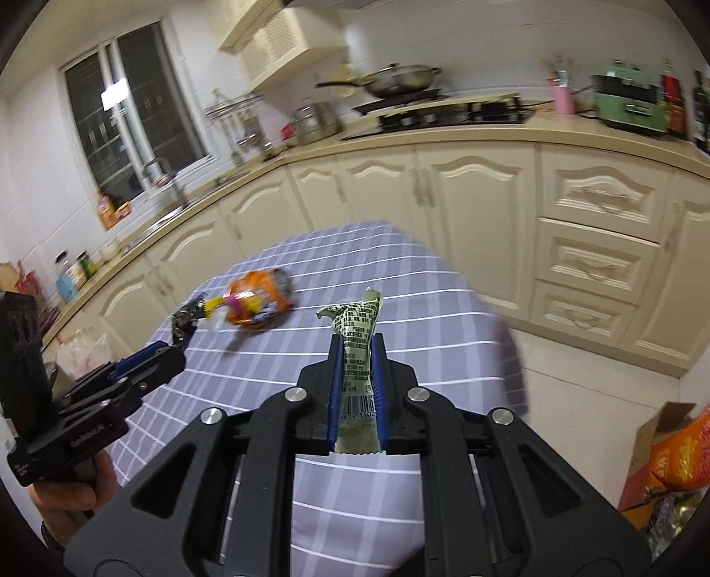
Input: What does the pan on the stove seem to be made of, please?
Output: The pan seems to be made of metal.
Input: How far does the point at <299, 170> lie from the point of view of this shot? Use a full sentence.
Output: The image puts the point at <299, 170> at a depth of 1.34 metres.
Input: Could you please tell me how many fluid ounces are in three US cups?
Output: There are 24 US fluid ounces in three US cups.
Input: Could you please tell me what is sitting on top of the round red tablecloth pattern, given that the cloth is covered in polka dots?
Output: The cloth is actually greyish-purple with white checked lines.
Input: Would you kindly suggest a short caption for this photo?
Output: Gripper holding a small packet in a kitchen
Input: Could you estimate how far the slim green wrapper at <355, 351> is from the camera? Use a full sentence.
Output: The camera sees the slim green wrapper at <355, 351> at a depth of 0.12 metres.
Input: I want to know how far the slim green wrapper at <355, 351> is from the point at <329, 143>. Use a full sentence.
Output: The slim green wrapper at <355, 351> and the point at <329, 143> sit about 1.27 metres from each other.
